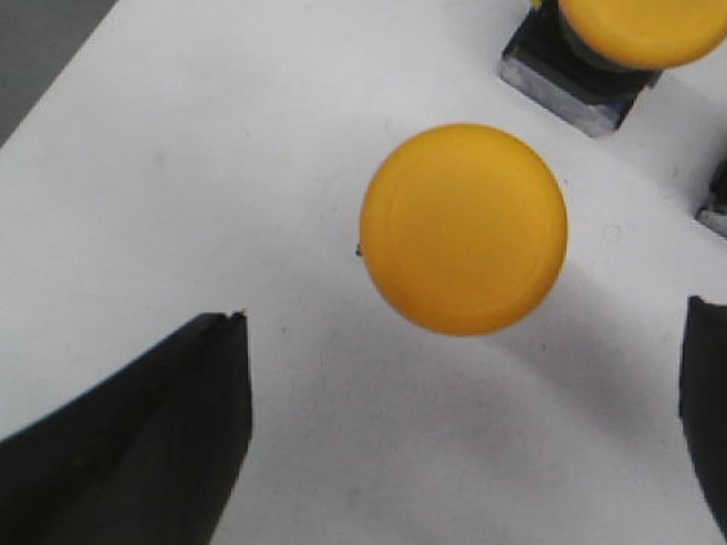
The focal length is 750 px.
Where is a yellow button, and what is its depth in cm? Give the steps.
Position in the image: (461, 210)
Endpoints: (462, 124), (462, 334)
Size in pixels = 334 − 124 = 210 px
Actual size ≈ 3.8 cm
Depth = focal length × actual size ÷ size in pixels = 750 × 3.8 ÷ 210 = 13.6 cm
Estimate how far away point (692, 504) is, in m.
0.207
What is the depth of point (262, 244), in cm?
20.5
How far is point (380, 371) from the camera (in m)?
0.205
